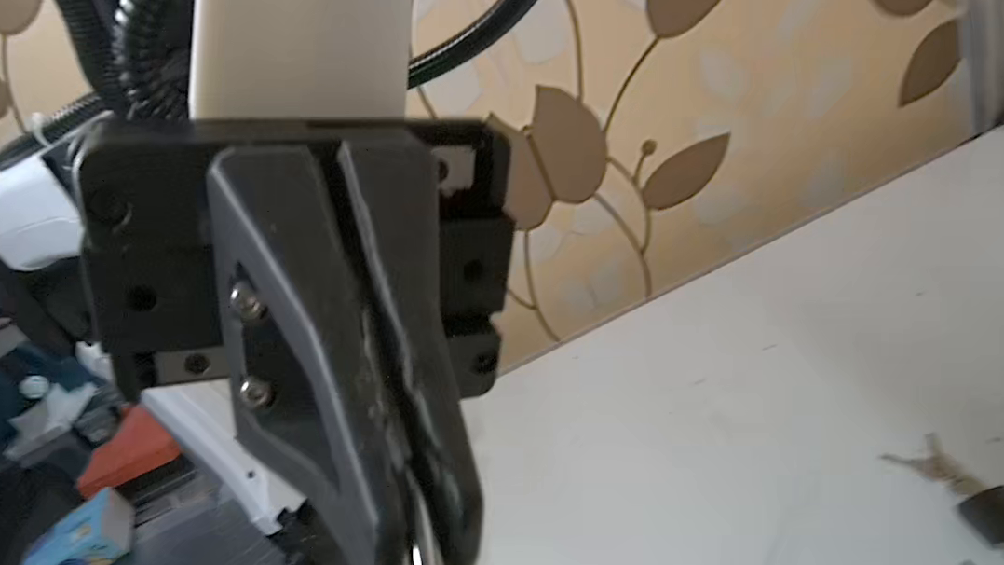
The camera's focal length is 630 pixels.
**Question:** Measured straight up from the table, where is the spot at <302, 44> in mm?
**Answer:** 425 millimetres.

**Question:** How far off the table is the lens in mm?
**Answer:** 431 millimetres.

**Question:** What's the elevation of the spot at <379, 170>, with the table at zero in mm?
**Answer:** 399 millimetres.

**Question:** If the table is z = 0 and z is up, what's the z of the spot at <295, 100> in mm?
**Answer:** 416 millimetres.

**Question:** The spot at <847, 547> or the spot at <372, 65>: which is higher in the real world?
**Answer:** The spot at <372, 65>.

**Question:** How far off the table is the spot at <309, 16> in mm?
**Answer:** 428 millimetres.

